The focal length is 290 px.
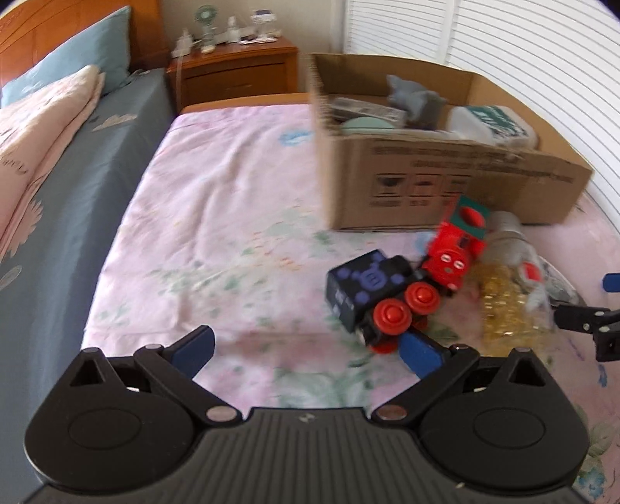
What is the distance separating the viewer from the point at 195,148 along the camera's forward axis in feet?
0.908

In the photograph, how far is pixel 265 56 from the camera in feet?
2.738

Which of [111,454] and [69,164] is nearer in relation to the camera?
[111,454]

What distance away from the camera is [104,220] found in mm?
381

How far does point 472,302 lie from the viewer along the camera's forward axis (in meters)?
0.166

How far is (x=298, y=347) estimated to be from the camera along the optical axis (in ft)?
0.505

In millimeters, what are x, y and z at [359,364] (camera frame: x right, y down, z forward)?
(29, 56, 148)

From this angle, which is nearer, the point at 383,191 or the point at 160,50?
the point at 383,191

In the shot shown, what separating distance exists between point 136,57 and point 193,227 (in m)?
1.133

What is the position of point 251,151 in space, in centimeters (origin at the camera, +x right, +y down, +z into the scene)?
(-5.4, -10.7, 26.7)

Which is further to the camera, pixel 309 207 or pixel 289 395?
pixel 309 207

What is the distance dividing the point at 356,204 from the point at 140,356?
0.488 ft

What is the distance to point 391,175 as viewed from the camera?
0.163m

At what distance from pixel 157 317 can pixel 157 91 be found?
89.0 cm

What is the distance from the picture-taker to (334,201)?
17.9cm

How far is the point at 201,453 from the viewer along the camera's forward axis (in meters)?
0.045

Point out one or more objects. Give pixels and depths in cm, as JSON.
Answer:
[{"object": "toy train", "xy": [410, 286], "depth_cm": 13.7}, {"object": "bedsheet", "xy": [232, 217], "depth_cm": 21.3}]

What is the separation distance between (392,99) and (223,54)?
33.27 inches
